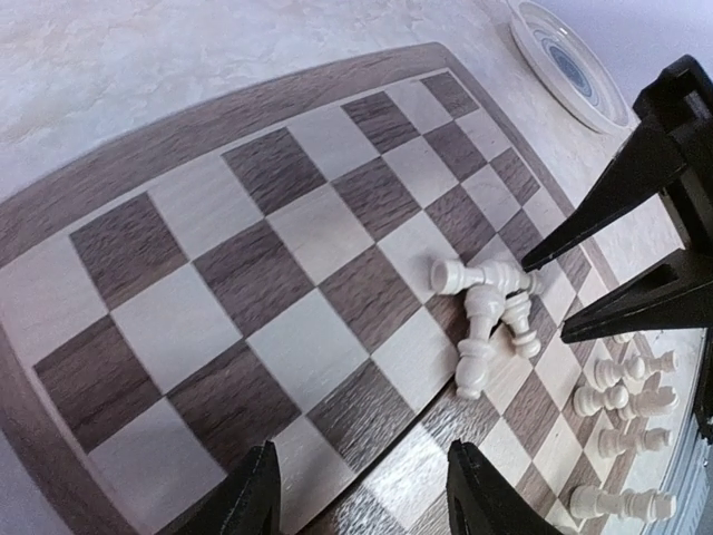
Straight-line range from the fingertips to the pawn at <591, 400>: thirteen centimetres.
